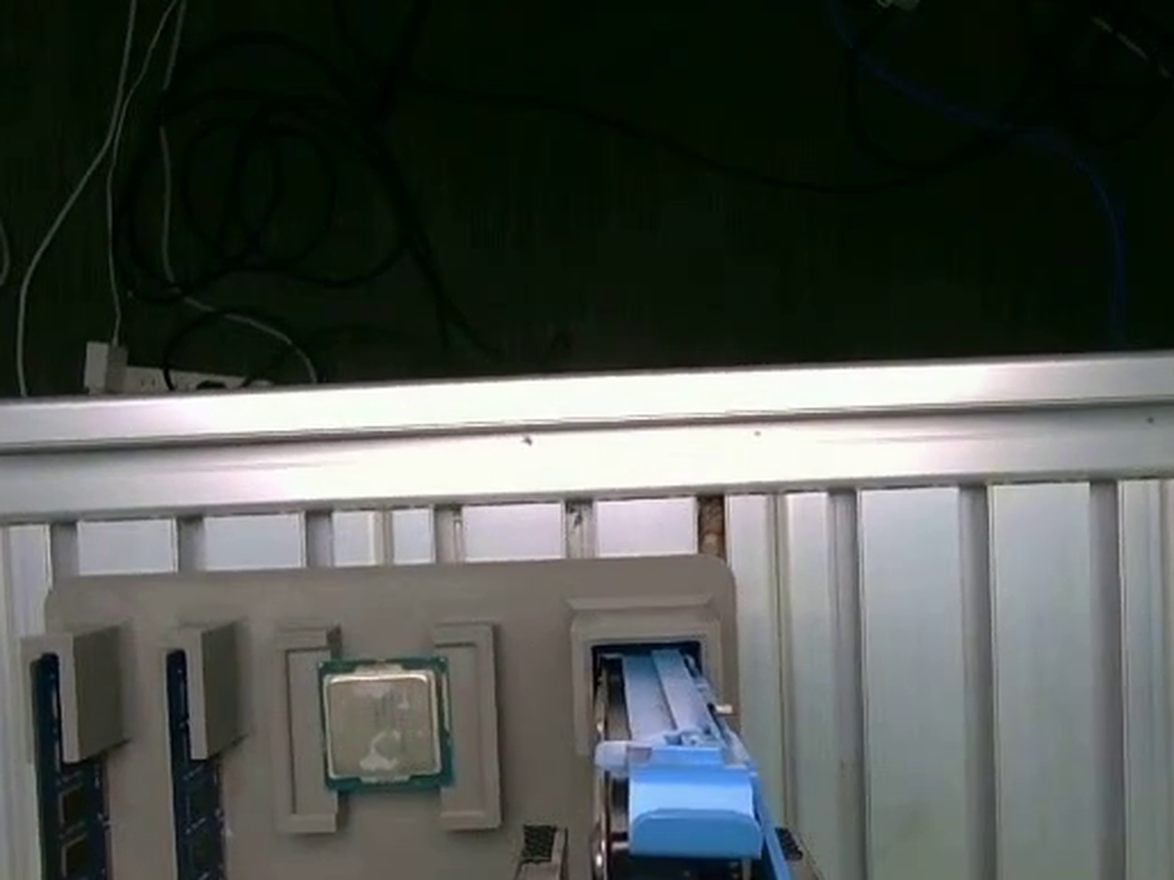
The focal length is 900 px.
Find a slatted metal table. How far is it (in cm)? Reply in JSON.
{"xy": [1026, 641], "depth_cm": 27.7}
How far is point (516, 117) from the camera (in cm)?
111.5
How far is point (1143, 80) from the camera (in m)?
1.11
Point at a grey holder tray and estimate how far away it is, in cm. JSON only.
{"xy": [639, 596], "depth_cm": 26.8}
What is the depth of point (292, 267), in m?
1.12
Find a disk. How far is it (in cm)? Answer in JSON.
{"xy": [669, 744], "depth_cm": 15.0}
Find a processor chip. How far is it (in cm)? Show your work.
Location: (384, 723)
Edges: (323, 726), (448, 721)
Size in pixels = √((448 - 323)² + (726 - 721)²) = 125 px
True size ≈ 3.6 cm
Distance from the camera = focal length × true size / size in pixels = 900 × 3.6 / 125 = 25.9 cm
